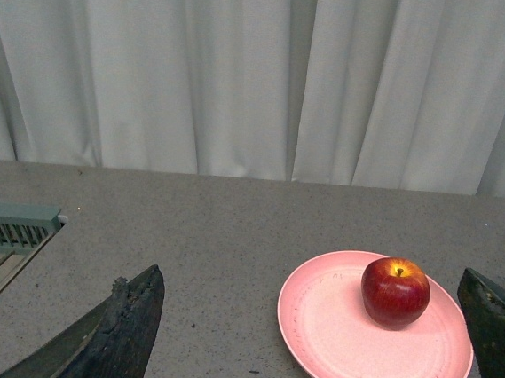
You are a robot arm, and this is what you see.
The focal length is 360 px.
Should the gripper go up or down in the onboard camera view so it's aimed squarely at the apple?
Down.
How much up or down, in end-effector terms, separates the jaws' aim from the plate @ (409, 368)? Roughly is fine.
Just 27 cm down.
left or right of the jaws: the plate
Hmm, right.
How far ahead of your fingertips is the plate, counting only the way the gripper faces? Roughly is fine.
Something like 17 cm.
Say whether the arm needs to shift left or right to align with the apple.
I'd say right.
Along the gripper's pointing direction, would the apple lie beyond a 13 cm advance? Return a boolean.
true
